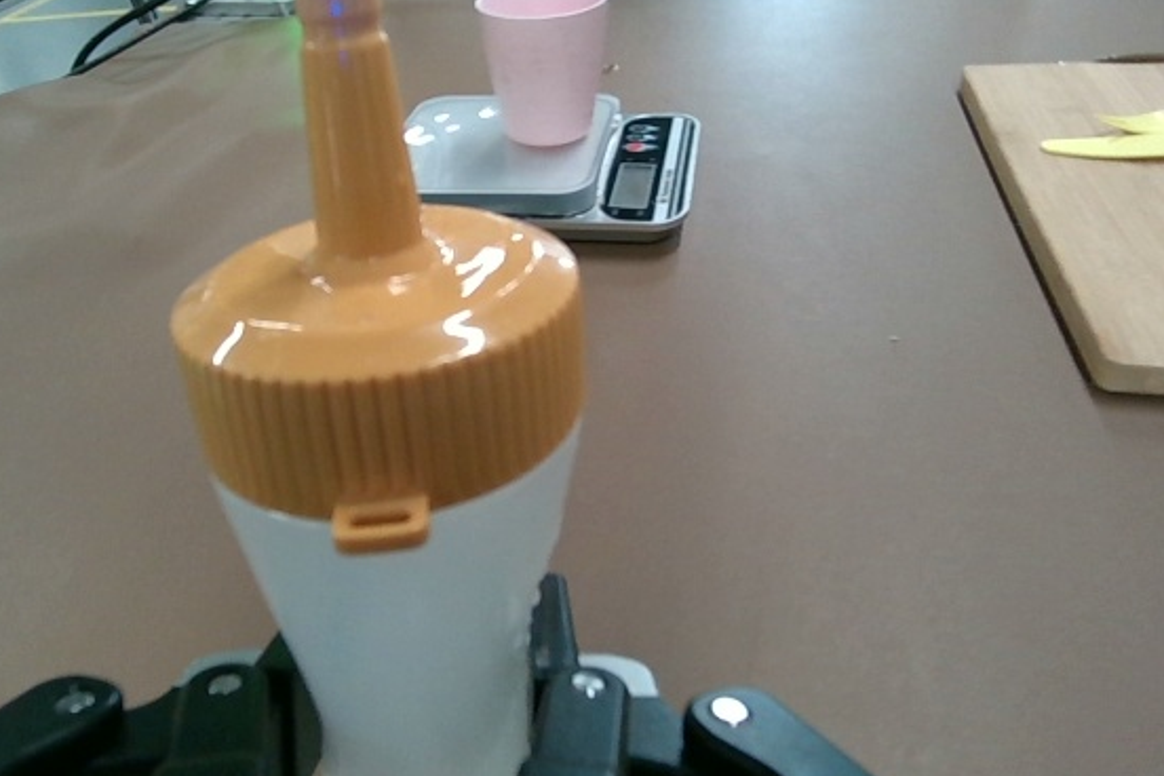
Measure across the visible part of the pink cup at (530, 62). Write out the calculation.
Real size ≈ 6.7 cm
Endpoints: (488, 62), (602, 62)
Size in the image = 602 - 488 = 114 px
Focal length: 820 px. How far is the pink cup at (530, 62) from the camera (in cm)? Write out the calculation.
Distance from the camera = focal length * real size / size in the image = 820 * 6.7 / 114 = 48.2 cm
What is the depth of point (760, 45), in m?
0.698
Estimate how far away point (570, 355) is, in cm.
9.7
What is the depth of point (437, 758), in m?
0.119
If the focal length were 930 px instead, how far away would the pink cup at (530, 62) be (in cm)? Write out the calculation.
Distance from the camera = focal length * real size / size in the image = 930 * 6.7 / 114 = 54.7 cm
